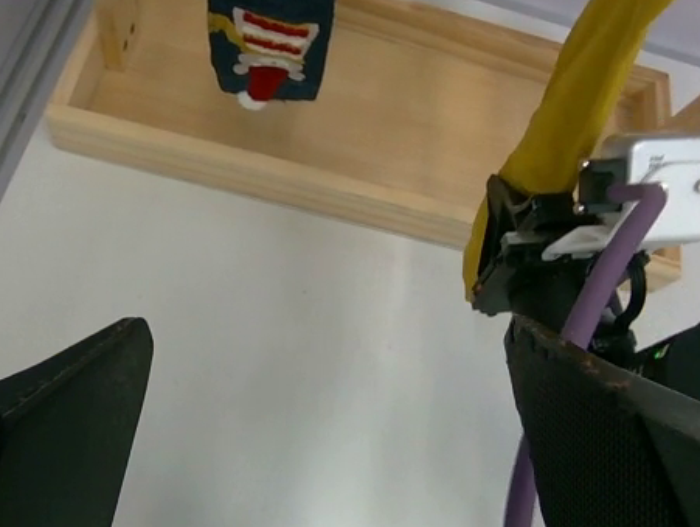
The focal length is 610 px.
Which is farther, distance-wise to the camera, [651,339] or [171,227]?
[651,339]

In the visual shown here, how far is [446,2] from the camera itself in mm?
694

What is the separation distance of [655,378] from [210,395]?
1.099ft

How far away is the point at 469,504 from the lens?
48.9 cm

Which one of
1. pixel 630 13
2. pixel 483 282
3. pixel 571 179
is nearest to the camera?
pixel 630 13

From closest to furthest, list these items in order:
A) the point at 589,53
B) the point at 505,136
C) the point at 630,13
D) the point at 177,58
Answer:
the point at 630,13 < the point at 589,53 < the point at 177,58 < the point at 505,136

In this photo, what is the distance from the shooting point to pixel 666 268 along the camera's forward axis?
55.5cm

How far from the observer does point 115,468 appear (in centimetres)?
12.5

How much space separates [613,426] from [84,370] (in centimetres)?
9.1

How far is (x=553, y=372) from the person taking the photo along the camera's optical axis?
4.75 inches

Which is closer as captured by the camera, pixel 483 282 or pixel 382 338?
pixel 483 282

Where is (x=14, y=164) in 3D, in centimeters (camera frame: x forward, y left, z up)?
(51.6, 29.6, 8.8)

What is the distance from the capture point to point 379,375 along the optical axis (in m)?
0.511

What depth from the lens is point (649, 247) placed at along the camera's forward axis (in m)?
0.278

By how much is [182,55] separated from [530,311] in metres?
0.431

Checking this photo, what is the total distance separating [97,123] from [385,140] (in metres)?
0.267

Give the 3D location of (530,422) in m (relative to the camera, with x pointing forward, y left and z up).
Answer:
(0.135, -0.039, -0.035)

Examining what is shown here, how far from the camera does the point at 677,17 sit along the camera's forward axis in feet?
2.367

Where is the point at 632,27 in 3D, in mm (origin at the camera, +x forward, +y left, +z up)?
(261, -120, 101)

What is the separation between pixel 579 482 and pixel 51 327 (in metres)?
0.453

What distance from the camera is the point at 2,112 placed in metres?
0.548

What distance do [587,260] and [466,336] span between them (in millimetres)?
247

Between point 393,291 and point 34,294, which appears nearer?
point 34,294
